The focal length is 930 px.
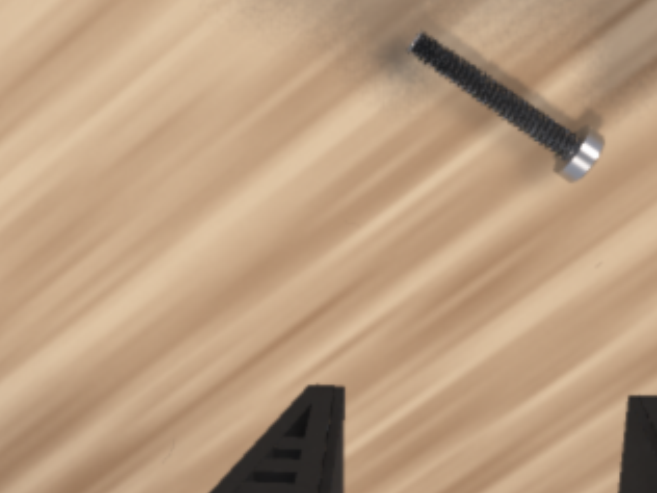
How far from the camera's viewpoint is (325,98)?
0.610 feet

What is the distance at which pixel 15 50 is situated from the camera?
7.44 inches

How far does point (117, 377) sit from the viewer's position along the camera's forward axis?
21.1cm

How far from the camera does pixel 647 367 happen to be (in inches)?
7.80

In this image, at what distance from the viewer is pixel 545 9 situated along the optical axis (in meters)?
0.176

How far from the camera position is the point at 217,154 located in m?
0.192

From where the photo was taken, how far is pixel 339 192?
19.2cm

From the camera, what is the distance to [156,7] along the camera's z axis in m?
0.183
